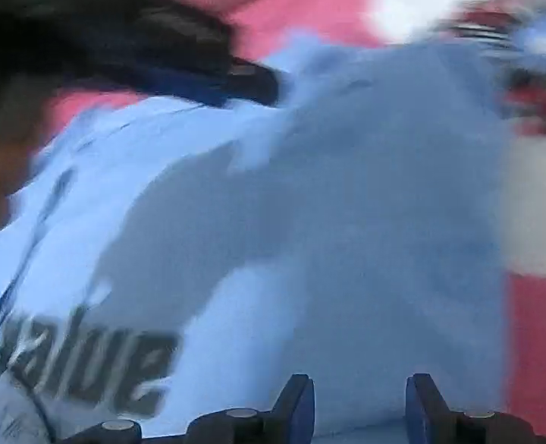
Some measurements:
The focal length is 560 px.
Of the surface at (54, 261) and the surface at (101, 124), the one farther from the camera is the surface at (101, 124).
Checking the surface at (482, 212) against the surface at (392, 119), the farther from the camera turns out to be the surface at (392, 119).
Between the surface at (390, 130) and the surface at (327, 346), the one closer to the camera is the surface at (327, 346).
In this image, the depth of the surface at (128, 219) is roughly 0.35 meters.
